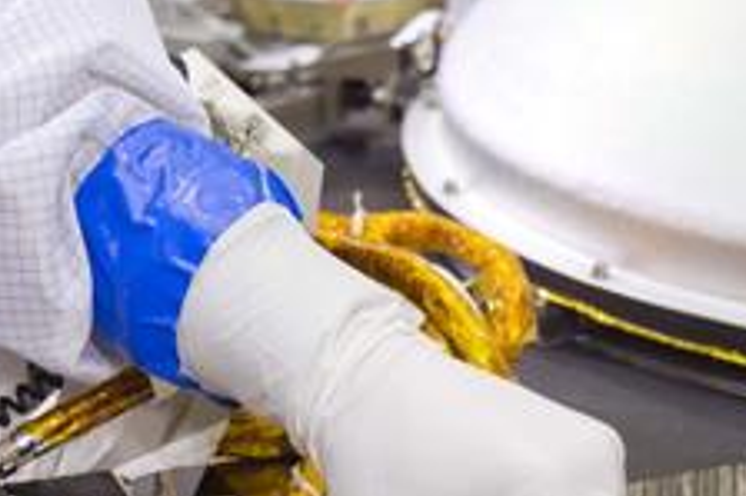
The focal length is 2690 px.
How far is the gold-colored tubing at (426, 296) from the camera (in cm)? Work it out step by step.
Endpoints: (335, 231), (501, 368)
Physical size ~ 10.2 cm
Size in the image = sqrt((501 - 335)**2 + (368 - 231)**2) = 215 px
Distance from the camera = focal length * physical size / size in the image = 2690 * 10.2 / 215 = 127.6 cm
